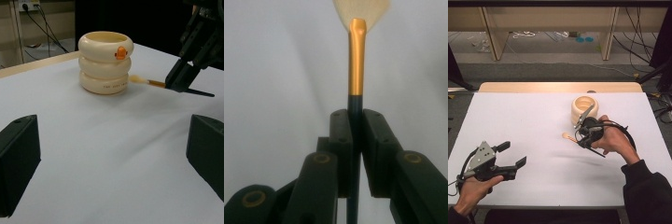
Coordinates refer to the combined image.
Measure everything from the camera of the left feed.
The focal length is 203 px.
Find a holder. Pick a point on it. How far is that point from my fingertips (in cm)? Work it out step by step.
Where the fingertips would meet: at (115, 125), depth ≈ 11.4 cm
Holder: at (106, 62), depth ≈ 35.1 cm
Ahead = object depth − fingertip depth = 35.1 − 11.4 = 23.7 cm
Right of the fingertips ≈ 0.6 cm
Down from the fingertips ≈ -9.4 cm
Total distance = √(ahead² + right² + down²) = √(23.7² + 0.6² + (-9.4)²) = 25.5 cm
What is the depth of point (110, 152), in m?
0.272
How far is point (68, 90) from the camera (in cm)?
40.4
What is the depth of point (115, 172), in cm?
24.5
